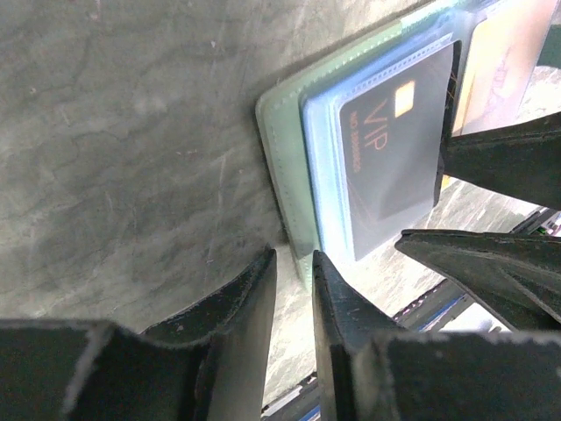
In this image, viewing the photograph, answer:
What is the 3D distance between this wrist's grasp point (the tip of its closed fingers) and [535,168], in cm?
10.9

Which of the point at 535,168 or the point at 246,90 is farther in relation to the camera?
the point at 535,168

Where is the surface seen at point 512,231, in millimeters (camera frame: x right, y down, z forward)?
(274, 24, 426)

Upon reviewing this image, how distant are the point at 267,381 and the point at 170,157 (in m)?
0.167

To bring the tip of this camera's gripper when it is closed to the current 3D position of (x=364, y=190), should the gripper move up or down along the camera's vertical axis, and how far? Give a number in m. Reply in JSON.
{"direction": "up", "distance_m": 0.026}

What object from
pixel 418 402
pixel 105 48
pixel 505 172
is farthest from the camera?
pixel 505 172

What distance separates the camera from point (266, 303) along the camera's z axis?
13.3 centimetres

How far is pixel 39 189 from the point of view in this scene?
8.6 cm

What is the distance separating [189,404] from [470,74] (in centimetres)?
14.9

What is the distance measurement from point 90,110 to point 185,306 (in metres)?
0.078

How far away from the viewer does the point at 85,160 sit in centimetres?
8.8

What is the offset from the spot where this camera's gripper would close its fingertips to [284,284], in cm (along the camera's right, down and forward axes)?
(-0.3, 1.5, 2.2)

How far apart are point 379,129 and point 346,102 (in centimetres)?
2.2

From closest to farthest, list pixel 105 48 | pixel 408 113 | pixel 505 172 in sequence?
pixel 105 48 → pixel 408 113 → pixel 505 172

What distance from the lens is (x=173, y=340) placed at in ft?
0.219

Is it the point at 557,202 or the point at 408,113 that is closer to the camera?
the point at 408,113

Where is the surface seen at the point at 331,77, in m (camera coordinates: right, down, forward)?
(0.015, -0.040, 0.112)

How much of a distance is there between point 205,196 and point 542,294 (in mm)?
123

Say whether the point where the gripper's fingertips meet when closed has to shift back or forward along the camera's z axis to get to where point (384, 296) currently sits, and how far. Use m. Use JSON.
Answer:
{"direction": "forward", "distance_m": 0.116}

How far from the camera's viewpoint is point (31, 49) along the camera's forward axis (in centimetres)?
7.1

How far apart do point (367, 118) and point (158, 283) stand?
0.284 ft

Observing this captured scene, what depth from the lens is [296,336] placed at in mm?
210

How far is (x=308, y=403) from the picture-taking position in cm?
29.2

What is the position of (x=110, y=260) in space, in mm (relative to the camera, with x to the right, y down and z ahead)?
(-47, 14, 107)

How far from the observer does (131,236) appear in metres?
0.107

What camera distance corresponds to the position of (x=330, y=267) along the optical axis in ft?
0.392
